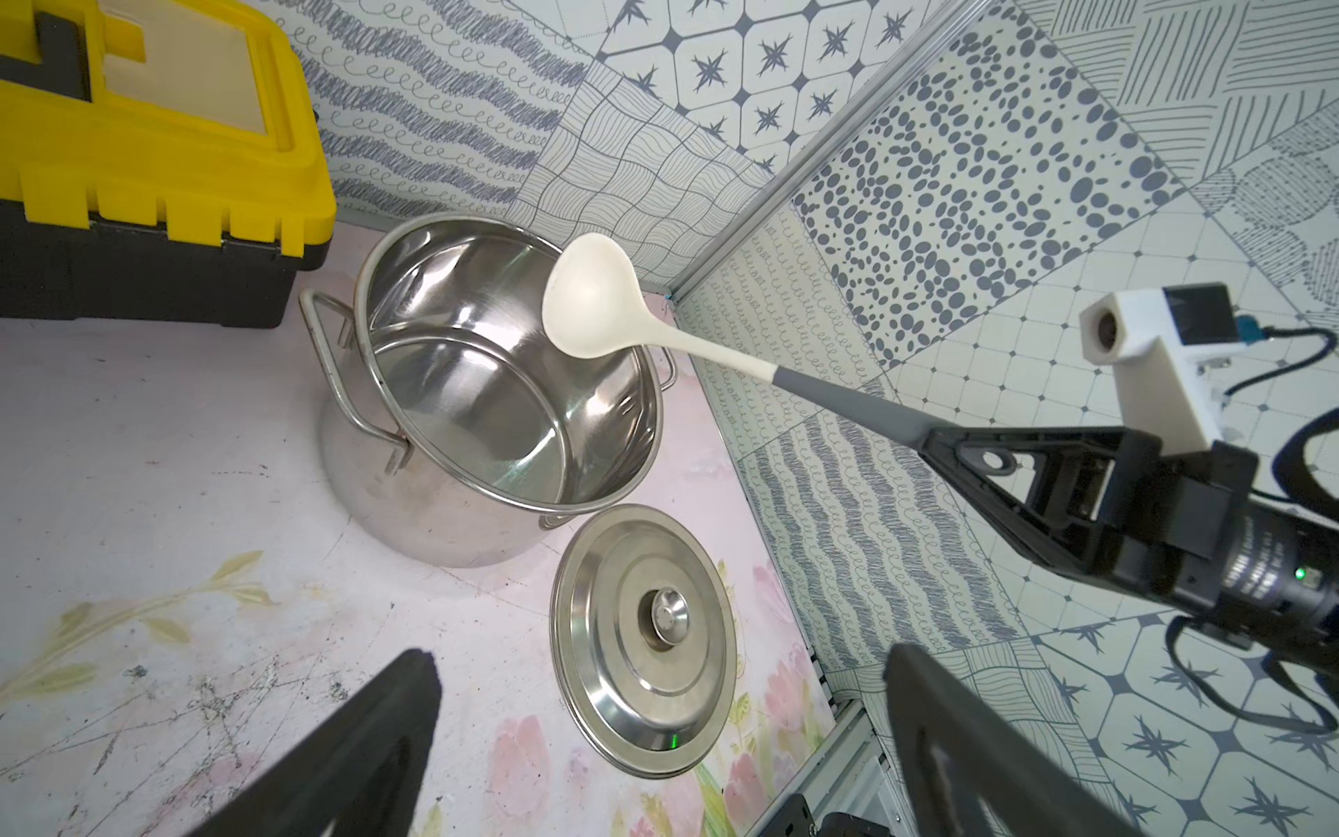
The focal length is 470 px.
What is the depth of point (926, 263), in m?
0.654
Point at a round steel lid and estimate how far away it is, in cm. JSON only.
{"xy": [644, 620], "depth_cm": 52.0}
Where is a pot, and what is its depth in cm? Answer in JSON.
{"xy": [485, 437], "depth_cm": 50.8}
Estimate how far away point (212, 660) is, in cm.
30.8
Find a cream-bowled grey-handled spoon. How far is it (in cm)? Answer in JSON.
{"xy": [597, 315], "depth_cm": 30.1}
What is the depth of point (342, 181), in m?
0.516
